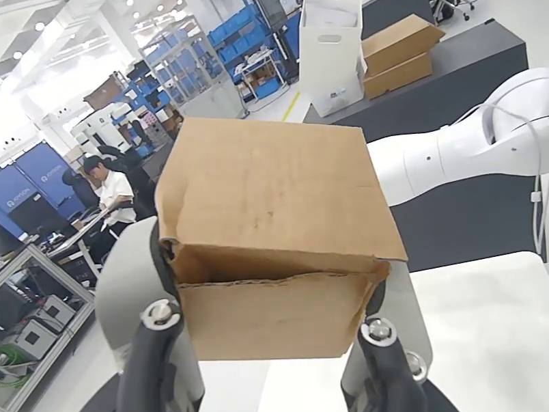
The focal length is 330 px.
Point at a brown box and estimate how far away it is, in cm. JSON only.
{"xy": [279, 237], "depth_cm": 10.2}
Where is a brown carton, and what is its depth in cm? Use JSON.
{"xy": [410, 36], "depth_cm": 96.8}
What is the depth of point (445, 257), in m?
1.37
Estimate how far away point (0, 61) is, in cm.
632.4
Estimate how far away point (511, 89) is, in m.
0.40
